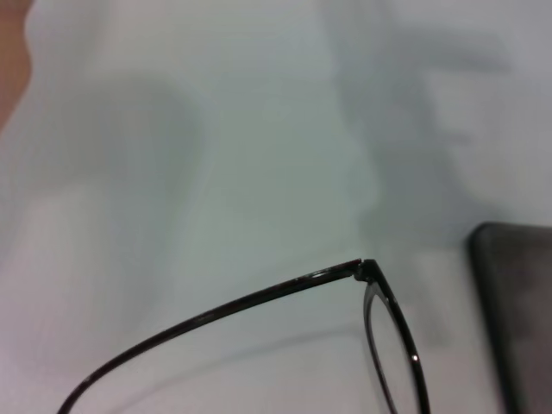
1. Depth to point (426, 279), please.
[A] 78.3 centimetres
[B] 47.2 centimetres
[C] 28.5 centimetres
[C] 28.5 centimetres
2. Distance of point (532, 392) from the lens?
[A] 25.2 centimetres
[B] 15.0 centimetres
[A] 25.2 centimetres
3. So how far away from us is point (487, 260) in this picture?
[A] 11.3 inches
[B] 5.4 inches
[A] 11.3 inches
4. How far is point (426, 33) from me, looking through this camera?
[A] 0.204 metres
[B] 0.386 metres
[B] 0.386 metres
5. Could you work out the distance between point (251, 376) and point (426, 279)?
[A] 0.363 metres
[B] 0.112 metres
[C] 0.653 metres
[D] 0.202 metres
[B] 0.112 metres
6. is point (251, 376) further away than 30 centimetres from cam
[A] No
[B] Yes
[A] No
